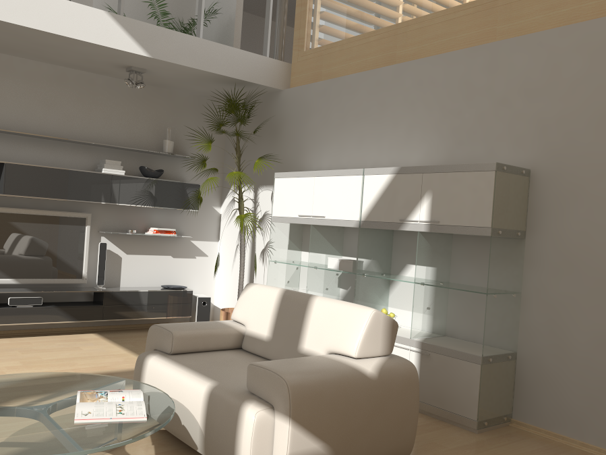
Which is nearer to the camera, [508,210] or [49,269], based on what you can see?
[508,210]

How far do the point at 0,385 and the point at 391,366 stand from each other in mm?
1975

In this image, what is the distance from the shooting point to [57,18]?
4932 mm

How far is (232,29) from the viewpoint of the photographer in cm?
737

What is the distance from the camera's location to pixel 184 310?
21.9ft

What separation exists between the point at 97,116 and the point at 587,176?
4.74m

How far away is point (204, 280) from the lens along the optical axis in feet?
23.5

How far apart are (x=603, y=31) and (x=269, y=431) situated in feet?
10.3

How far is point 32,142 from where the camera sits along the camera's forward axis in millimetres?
5876

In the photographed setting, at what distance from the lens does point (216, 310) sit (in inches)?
284

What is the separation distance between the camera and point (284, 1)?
6.60 meters

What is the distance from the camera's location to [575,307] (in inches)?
151

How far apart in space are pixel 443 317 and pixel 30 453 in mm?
3176

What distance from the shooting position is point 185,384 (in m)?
3.15

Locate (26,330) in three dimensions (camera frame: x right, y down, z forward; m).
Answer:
(-2.75, 1.02, 5.91)

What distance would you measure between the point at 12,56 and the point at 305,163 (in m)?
3.01

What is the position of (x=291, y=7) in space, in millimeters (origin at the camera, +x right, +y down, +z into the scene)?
(-219, -4179, 11389)

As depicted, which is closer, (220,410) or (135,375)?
(220,410)

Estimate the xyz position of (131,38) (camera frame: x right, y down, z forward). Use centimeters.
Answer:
(-153, -169, 533)

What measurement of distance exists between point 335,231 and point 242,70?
196cm

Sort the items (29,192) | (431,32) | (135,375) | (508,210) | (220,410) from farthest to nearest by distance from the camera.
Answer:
(29,192)
(431,32)
(508,210)
(135,375)
(220,410)

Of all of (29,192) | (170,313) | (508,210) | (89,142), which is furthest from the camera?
(170,313)

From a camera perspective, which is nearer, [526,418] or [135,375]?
[135,375]
